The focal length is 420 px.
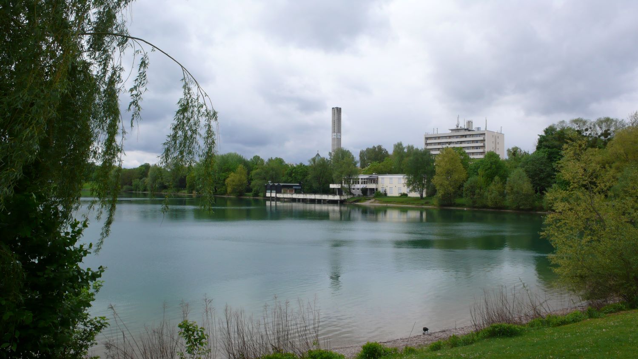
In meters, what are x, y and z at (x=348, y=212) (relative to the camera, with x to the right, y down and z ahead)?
(4.30, 4.86, 61.81)

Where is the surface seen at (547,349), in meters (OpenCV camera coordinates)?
(4.31, 3.21, 7.91)

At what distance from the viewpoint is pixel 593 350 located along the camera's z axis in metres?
7.46

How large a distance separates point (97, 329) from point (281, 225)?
3435 centimetres

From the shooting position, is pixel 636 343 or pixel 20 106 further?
pixel 636 343

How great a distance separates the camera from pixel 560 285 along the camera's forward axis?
17.8m

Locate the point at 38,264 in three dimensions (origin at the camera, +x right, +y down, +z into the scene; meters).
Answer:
(-3.93, 1.20, 5.89)

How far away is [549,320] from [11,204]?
39.6ft

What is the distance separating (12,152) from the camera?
504 centimetres

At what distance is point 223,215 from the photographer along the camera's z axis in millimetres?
51281

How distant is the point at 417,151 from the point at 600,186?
58041mm

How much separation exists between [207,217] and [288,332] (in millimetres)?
39356

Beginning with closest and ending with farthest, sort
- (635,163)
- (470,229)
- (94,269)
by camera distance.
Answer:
(94,269), (635,163), (470,229)

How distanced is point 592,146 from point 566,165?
128 ft

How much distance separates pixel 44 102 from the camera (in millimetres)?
5238

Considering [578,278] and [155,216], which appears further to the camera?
[155,216]

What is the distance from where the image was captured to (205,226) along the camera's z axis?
3994cm

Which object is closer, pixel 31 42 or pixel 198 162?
pixel 31 42

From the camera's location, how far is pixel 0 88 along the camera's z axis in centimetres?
544

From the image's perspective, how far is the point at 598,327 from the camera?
9.31m

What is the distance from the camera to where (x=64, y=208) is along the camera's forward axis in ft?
22.3

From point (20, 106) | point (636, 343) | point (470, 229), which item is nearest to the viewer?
point (20, 106)

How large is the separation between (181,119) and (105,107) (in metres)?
1.25
